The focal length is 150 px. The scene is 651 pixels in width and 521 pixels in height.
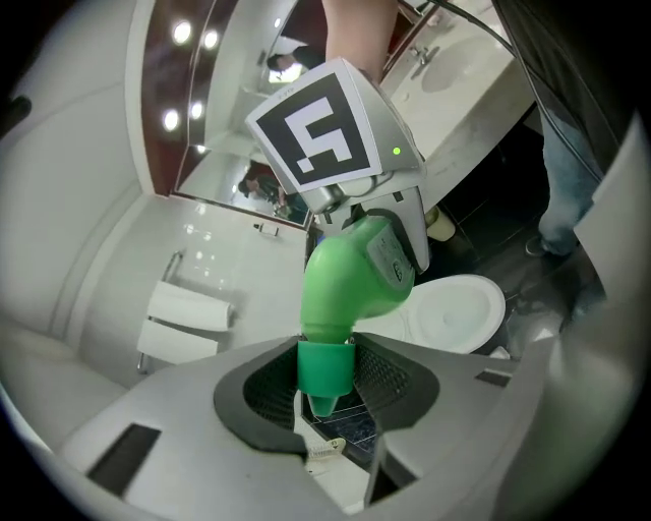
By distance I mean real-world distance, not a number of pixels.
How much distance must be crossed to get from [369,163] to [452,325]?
89.9cm

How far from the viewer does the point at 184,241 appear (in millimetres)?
713

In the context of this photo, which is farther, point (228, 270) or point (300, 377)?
point (228, 270)

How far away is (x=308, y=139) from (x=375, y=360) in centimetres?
12.6

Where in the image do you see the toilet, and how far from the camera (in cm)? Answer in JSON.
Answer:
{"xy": [458, 315], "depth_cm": 59.0}

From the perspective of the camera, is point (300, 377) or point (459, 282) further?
point (459, 282)

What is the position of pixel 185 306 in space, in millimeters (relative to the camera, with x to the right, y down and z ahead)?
(-588, 205, 508)

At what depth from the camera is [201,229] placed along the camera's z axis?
2.623 feet

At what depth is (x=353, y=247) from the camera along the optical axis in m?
0.10

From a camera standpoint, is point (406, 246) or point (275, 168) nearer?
point (275, 168)

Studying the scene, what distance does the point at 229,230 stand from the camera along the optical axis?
2.908 feet

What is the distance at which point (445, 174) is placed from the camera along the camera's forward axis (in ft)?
1.59

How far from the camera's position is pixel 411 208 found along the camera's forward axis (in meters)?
0.12

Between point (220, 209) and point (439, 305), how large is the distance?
4.860 feet

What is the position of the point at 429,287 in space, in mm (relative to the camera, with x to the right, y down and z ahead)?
(552, 151, 707)

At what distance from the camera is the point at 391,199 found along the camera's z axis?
0.12 meters

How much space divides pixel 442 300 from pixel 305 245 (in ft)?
3.04

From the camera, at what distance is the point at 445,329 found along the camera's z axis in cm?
63.5
